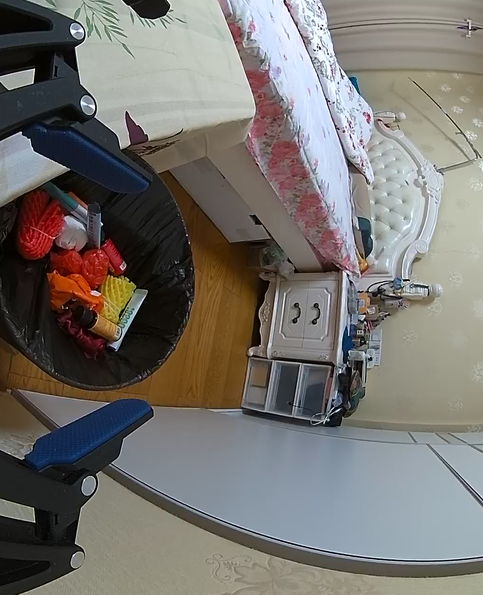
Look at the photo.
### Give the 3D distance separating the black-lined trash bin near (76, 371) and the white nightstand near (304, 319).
They're about 1.479 metres apart.

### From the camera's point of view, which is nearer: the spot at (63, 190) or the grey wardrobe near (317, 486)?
The nearer one is the spot at (63, 190).

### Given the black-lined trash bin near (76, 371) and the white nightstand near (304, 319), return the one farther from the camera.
Probably the white nightstand.

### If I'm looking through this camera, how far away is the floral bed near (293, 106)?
Somewhere near 0.717 metres.

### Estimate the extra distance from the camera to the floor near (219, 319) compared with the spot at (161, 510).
It's 1.208 metres farther away.

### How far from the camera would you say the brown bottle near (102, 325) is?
Looks like 0.308 metres.

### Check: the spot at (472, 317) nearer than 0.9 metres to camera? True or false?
False

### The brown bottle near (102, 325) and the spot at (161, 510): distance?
About 0.224 metres apart.

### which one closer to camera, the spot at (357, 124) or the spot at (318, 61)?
Looks like the spot at (318, 61).

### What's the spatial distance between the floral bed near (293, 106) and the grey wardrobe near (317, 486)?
Straight line: 0.936 metres.

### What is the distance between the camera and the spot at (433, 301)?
That's 1.690 metres.

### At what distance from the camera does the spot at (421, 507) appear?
About 0.291 metres.

